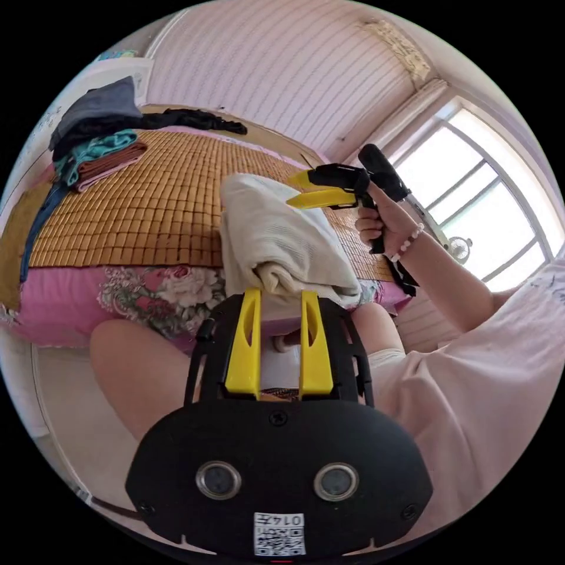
Given the surface at column 406, row 279 and the surface at column 213, row 275, the farther one from the lens is the surface at column 406, row 279.
The surface at column 396, row 311 sits deeper in the scene than the surface at column 334, row 427, by 120.3 centimetres.
The surface at column 363, row 247 is at a depth of 83.6 centimetres.
Looking through the camera, the surface at column 180, row 211 is about 35.6 centimetres away.
Along the camera's viewing axis, the surface at column 409, row 289 is 92.7 centimetres out.
As the crow flies, the surface at column 334, row 427 to the surface at column 409, row 289 is 121.2 centimetres.
The direct distance between the surface at column 396, row 311 and the surface at column 406, row 279 works out to 52.6 centimetres.
